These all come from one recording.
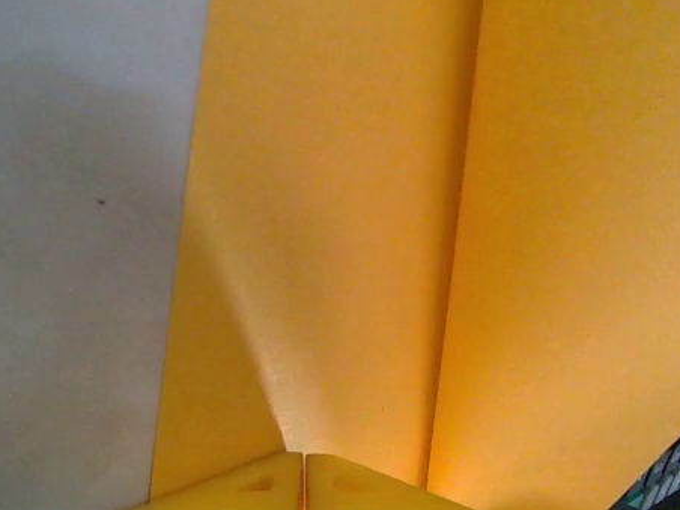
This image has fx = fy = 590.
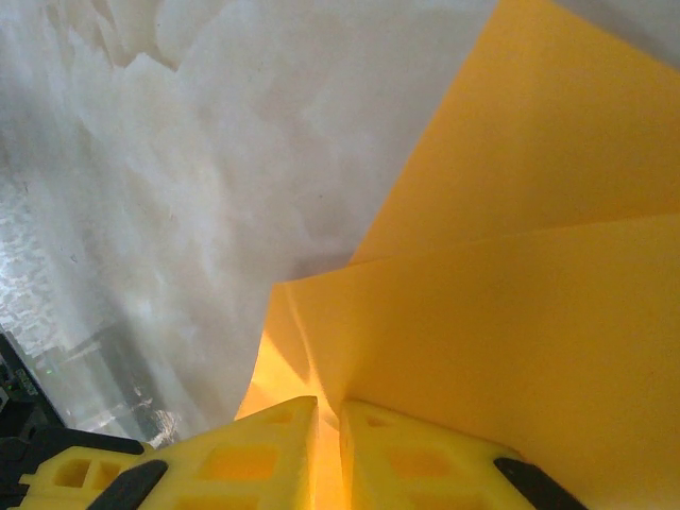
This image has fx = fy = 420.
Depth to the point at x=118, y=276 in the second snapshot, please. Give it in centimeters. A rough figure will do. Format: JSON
{"result_cm": 16}
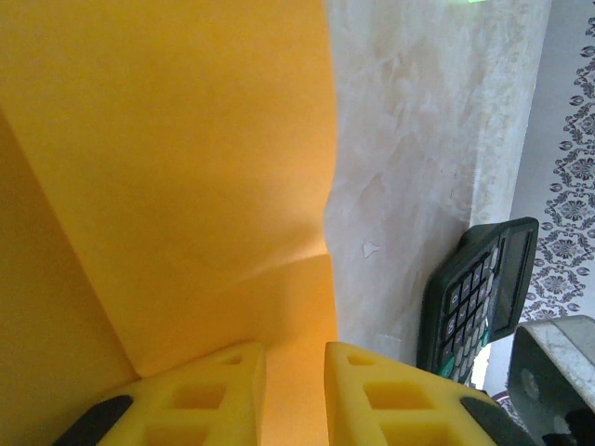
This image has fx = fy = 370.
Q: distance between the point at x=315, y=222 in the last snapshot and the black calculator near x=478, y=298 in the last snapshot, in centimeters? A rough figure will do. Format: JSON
{"result_cm": 21}
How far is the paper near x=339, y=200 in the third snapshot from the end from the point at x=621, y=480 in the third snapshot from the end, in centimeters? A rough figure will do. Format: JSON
{"result_cm": 9}
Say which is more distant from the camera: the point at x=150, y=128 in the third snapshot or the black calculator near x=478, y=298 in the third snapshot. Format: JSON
{"result": "black calculator near x=478, y=298 in the third snapshot"}
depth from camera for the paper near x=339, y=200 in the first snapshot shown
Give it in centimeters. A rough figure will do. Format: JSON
{"result_cm": 8}
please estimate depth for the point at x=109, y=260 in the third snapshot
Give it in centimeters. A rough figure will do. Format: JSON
{"result_cm": 6}
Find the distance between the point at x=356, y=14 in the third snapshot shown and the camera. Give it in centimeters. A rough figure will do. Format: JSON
{"result_cm": 11}
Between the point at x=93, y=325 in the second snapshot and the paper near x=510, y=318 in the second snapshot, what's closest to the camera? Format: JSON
{"result": "paper near x=510, y=318 in the second snapshot"}
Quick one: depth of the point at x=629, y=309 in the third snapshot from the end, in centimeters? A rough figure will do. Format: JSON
{"result_cm": 10}
